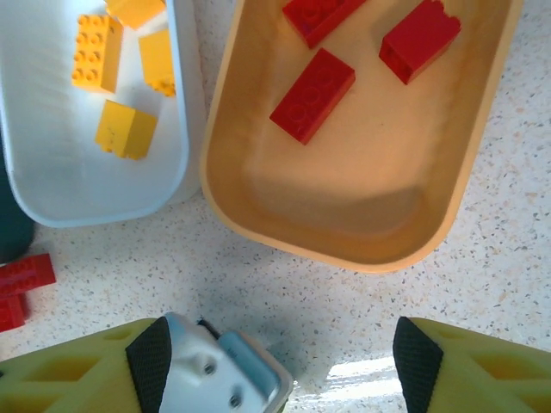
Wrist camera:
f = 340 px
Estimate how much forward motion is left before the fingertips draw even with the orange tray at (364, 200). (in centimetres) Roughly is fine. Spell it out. Seventeen centimetres
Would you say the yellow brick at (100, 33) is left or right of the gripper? Left
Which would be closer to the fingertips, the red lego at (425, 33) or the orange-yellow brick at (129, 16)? The red lego
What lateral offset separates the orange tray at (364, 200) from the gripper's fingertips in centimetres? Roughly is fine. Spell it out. Seven centimetres right
